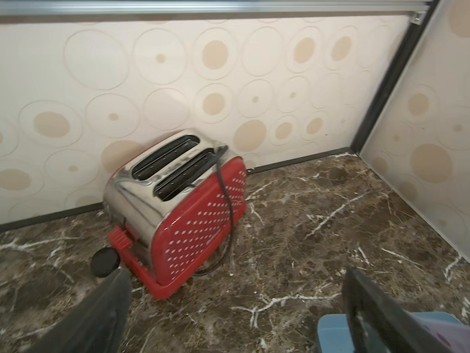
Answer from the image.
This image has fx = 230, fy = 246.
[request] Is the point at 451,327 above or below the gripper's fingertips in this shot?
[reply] below
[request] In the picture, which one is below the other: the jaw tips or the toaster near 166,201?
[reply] the jaw tips
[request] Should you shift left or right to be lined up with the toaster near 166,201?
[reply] left
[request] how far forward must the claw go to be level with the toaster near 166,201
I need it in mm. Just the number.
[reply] 232
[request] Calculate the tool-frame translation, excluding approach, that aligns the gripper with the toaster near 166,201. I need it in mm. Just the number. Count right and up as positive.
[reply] (-110, -146)
